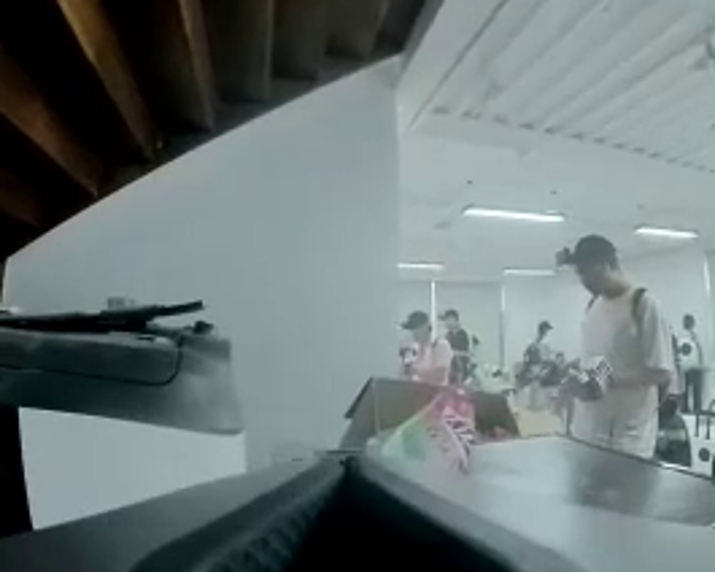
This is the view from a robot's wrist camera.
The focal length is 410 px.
- Guess how far the spot at column 114, row 90 is from the lens. I need it in feet.
- 3.5 ft
- In this image, which is closer: the spot at column 689, row 109 or the spot at column 505, row 176?
- the spot at column 689, row 109
- please estimate depth for the spot at column 155, row 236
I need it in feet.
- 5.3 ft
- From the camera, how far is the spot at column 357, row 365? I need it in feet.
- 6.1 ft
- For the log: distance between the spot at column 505, row 176 and the spot at column 300, row 365? I need it in feet.
- 10.2 ft
